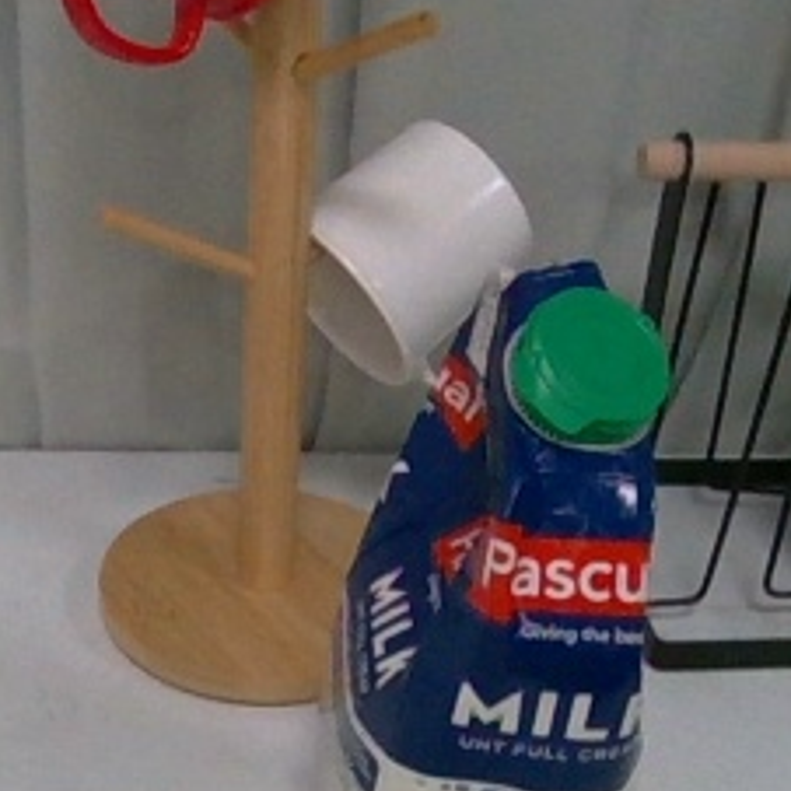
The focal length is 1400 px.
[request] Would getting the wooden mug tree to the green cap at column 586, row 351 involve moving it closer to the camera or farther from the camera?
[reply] closer
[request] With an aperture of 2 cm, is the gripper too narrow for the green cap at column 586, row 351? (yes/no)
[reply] yes
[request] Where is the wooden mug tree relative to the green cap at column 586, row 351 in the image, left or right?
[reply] left
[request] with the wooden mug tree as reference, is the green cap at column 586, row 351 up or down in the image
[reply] up
